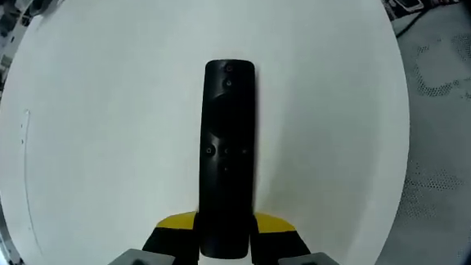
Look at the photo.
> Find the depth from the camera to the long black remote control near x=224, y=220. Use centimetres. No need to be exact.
10 cm
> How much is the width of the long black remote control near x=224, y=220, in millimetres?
35 mm
